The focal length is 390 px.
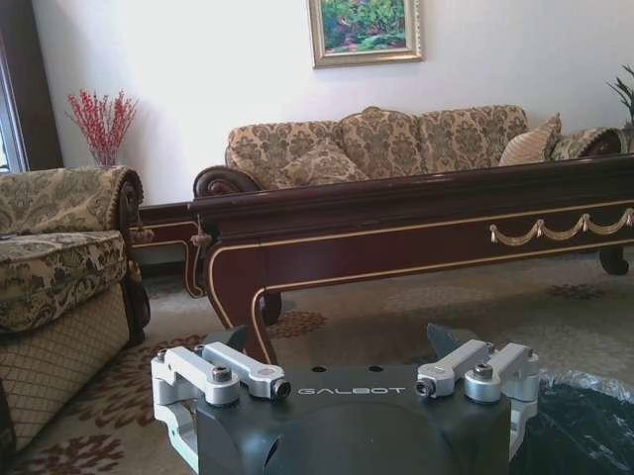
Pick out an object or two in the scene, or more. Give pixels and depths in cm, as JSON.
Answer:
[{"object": "table", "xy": [396, 213], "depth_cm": 81.9}]

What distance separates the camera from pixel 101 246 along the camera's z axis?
42.62 inches

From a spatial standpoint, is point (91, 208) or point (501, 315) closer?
point (91, 208)

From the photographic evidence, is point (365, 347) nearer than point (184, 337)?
Yes

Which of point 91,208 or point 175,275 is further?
point 175,275

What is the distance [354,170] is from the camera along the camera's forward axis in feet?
7.91

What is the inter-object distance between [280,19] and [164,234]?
1.77 m

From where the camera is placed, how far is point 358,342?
127.1 cm

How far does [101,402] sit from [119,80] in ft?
7.78

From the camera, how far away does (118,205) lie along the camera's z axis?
1.34 meters

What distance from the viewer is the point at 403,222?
82.6 cm

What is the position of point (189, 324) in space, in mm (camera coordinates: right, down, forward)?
(-546, 343, 1649)

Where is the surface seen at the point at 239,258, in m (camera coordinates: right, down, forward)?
(-0.163, 0.032, 0.800)

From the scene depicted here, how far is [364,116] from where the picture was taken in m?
2.66

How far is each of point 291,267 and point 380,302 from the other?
0.95 meters

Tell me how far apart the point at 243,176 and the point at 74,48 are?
5.668 feet

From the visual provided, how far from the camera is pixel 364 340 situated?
1284 mm

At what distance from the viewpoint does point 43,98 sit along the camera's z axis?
252.2 centimetres
